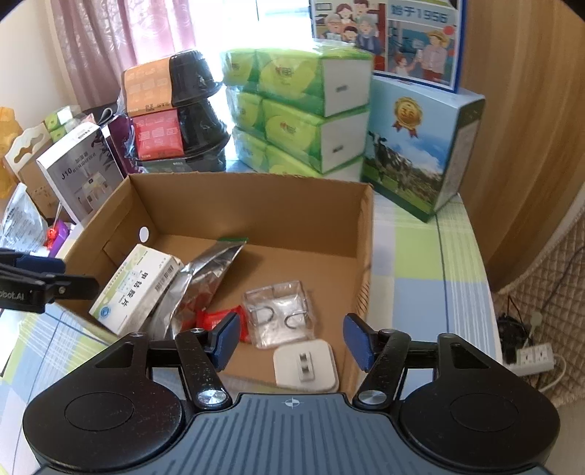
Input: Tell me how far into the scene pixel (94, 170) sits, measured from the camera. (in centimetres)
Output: Estimated at 41.0cm.
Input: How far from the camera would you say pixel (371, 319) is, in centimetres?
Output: 31.7cm.
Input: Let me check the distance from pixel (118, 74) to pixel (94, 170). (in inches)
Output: 46.4in
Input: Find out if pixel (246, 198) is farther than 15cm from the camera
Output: Yes
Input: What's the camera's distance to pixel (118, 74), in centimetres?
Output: Looks like 103.1cm.
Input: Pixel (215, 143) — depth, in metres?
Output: It's about 0.443m away.
